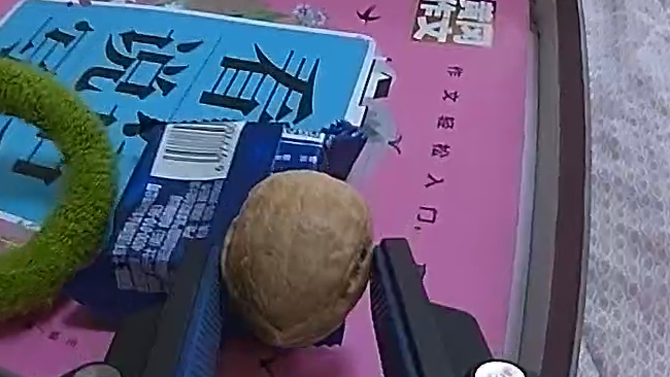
> On the image's horizontal axis, does the walnut fall left or right of the pink book?
left
> Please state how far the pink book near (470,97) has to travel left/right, up/down and forward/back, in directions relative to the camera, to get to the blue snack packet near (182,200). (in millimeters)
86 mm to the left, 25 mm down, 55 mm back
> Judging by depth from the camera, is the walnut closer or farther than the pink book?
closer
> Which way, up or down in the image, would the pink book have to slide to end up at the walnut?
down
